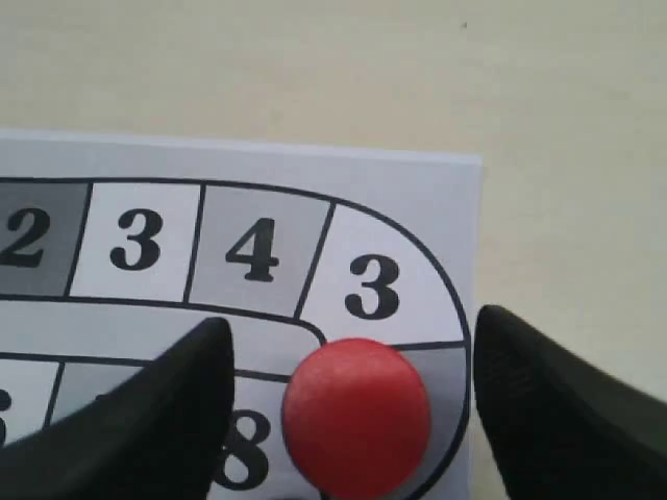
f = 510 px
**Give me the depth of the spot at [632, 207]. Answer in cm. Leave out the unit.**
17.9

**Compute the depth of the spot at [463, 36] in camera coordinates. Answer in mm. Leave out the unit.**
208

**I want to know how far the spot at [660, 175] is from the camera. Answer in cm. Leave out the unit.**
18.2

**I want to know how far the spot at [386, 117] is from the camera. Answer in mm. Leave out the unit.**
200

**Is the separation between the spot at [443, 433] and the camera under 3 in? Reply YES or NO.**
NO

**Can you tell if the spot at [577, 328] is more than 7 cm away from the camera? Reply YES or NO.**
YES

